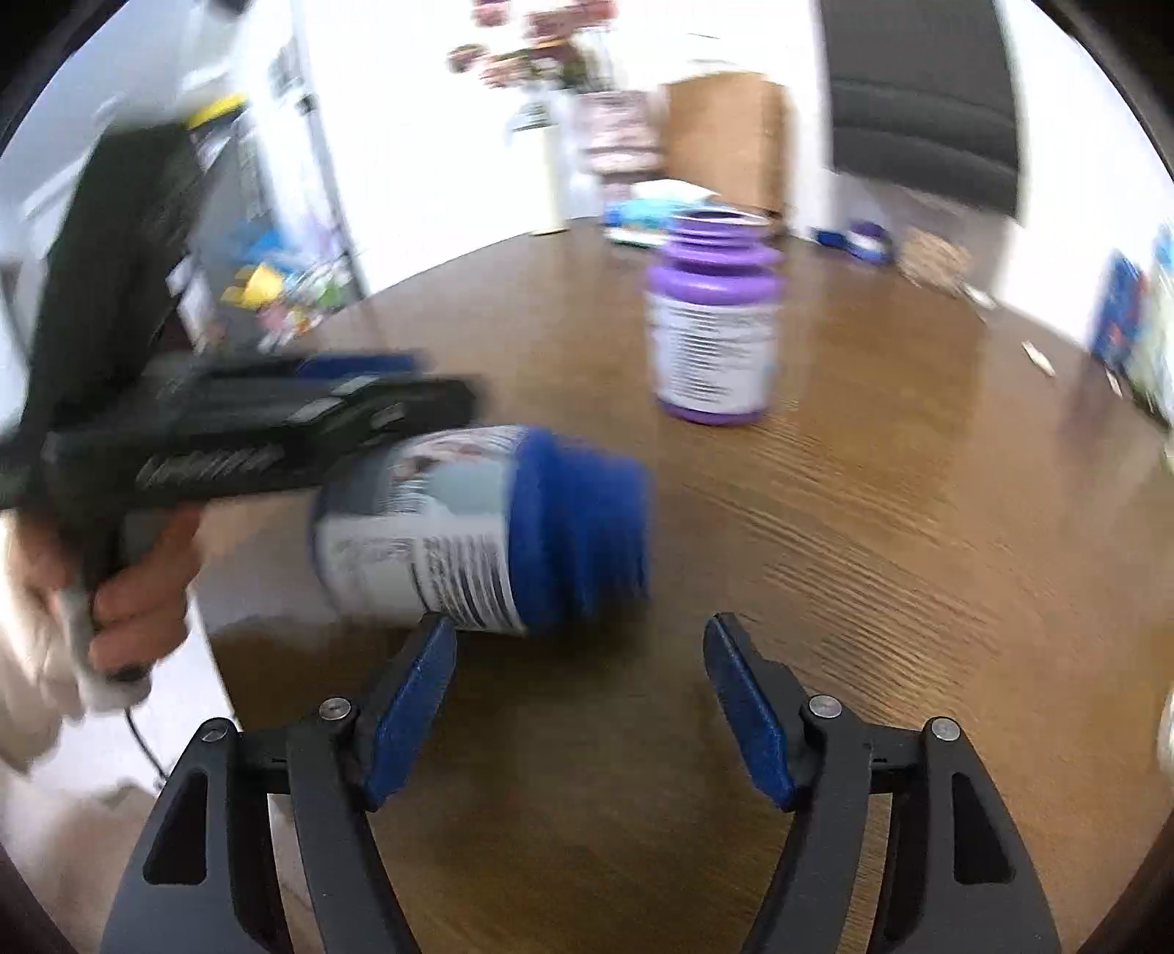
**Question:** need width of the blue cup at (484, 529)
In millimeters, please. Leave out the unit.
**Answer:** 59

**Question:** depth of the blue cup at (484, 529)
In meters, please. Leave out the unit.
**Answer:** 0.112

